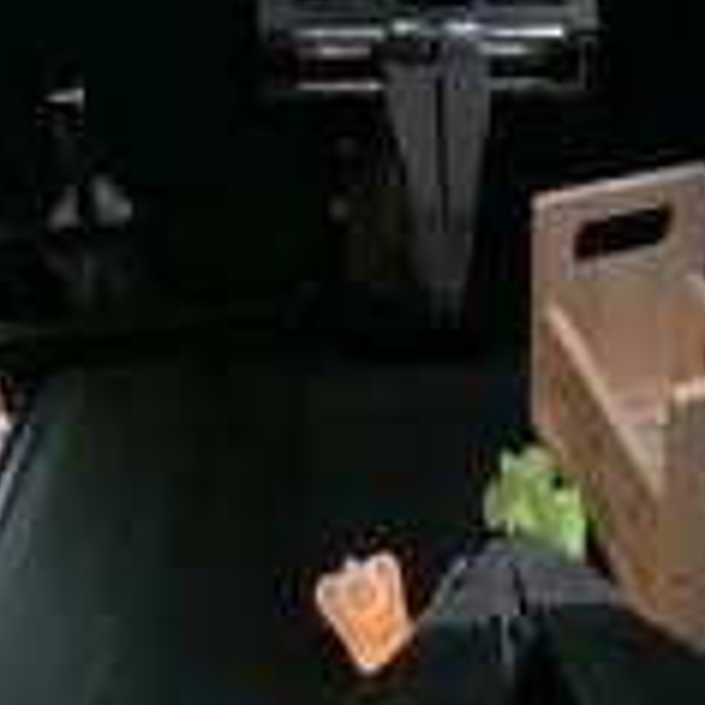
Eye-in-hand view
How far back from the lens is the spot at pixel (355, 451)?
The spot at pixel (355, 451) sits about 662mm away.

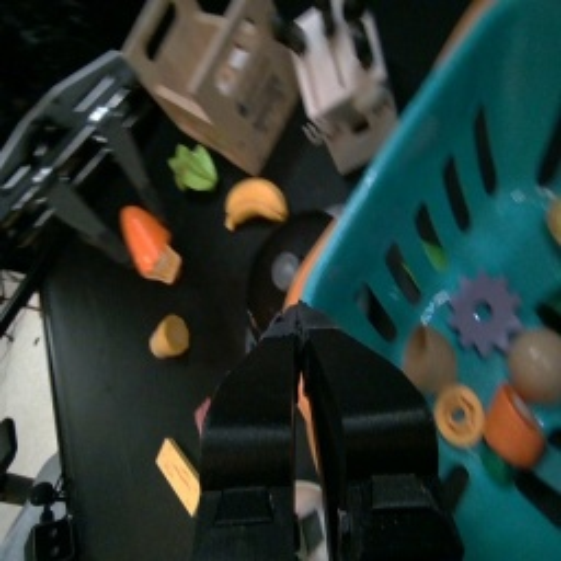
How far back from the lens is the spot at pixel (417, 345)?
The spot at pixel (417, 345) sits about 262mm away.

